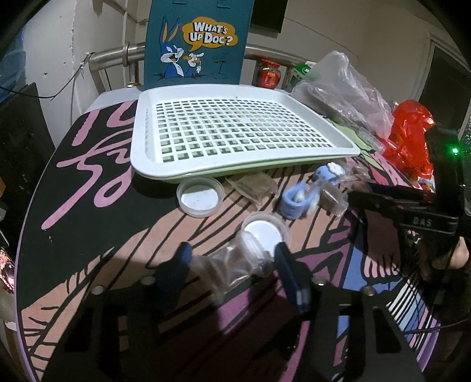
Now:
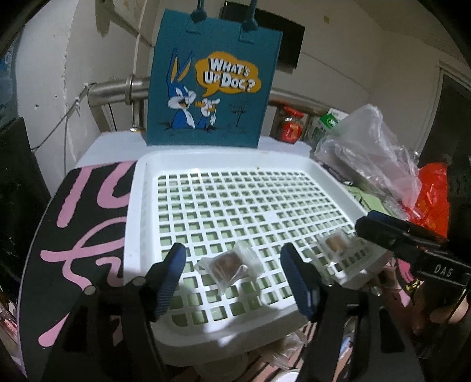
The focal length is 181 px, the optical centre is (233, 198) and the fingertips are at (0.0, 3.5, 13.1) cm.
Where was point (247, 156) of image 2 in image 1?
[227, 88]
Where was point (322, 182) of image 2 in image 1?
[296, 110]
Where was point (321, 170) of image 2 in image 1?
[294, 101]
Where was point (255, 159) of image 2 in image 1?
[234, 91]
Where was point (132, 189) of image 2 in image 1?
[136, 113]
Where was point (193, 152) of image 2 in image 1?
[183, 86]
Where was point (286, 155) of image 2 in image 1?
[261, 89]
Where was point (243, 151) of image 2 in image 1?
[224, 85]
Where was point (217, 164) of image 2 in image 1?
[203, 94]
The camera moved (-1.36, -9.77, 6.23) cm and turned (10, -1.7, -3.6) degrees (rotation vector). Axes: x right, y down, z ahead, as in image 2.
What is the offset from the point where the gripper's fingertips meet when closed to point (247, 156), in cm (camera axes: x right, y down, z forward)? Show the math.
In image 1: (227, 88)
Lens distortion: too large to triangulate
Depth by eye ≈ 30.0 cm
Right of the camera ≈ 2.4 cm
Down from the camera ≈ -7.2 cm
From the fingertips = (right, down, depth) − fingertips = (2.4, -7.2, 30.0) − (0.0, 3.5, 13.1) = (2.4, -10.7, 16.9) cm
Between the fingers? no
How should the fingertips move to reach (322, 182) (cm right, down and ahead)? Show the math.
In image 1: (296, 110)
Lens distortion: too large to triangulate
Depth by eye ≈ 31.0 cm
Right of the camera ≈ 16.8 cm
Down from the camera ≈ -3.0 cm
From the fingertips = (right, down, depth) − fingertips = (16.8, -3.0, 31.0) − (0.0, 3.5, 13.1) = (16.8, -6.5, 17.9) cm
Between the fingers? no
